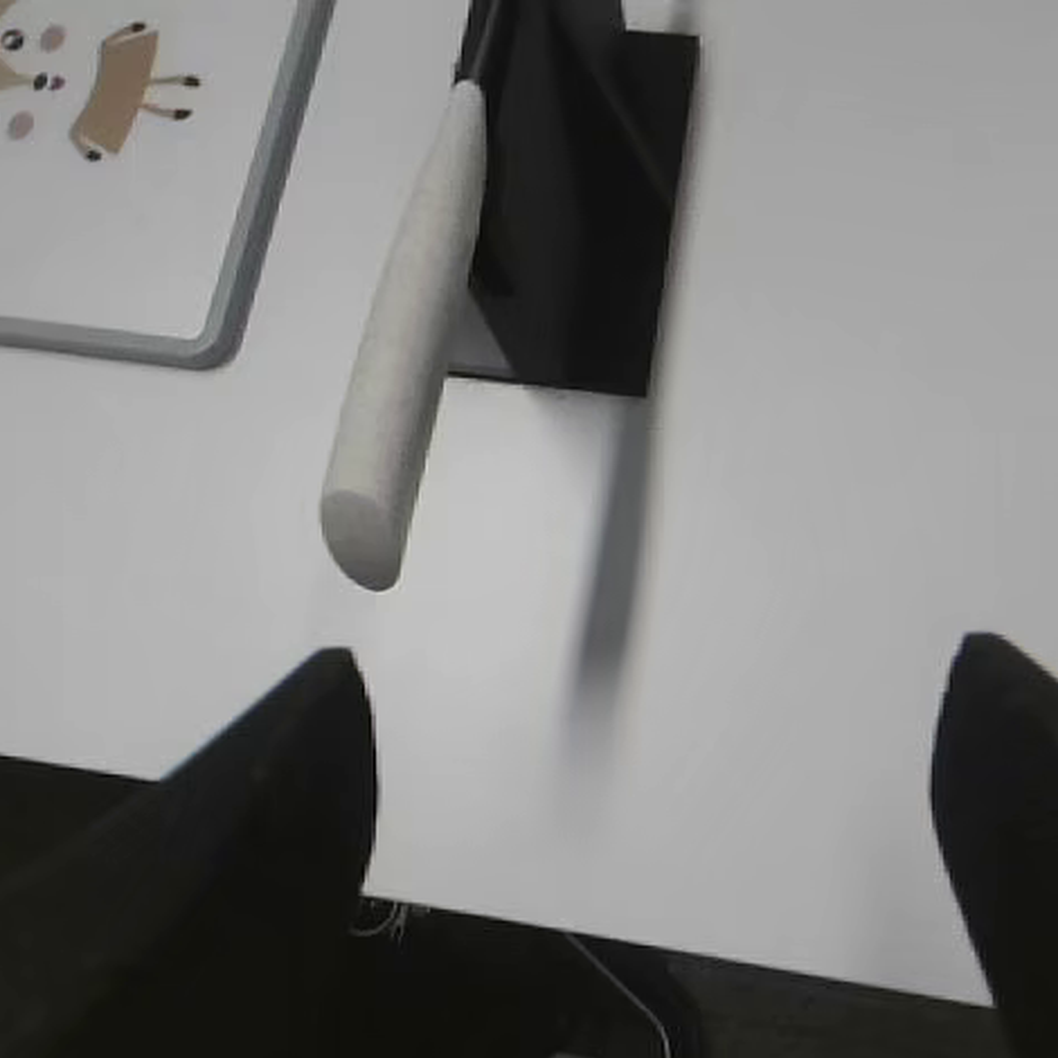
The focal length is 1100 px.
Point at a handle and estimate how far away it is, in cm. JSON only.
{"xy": [390, 406], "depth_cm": 25.4}
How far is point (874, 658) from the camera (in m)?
0.378
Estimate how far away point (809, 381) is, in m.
0.406
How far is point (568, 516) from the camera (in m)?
0.398
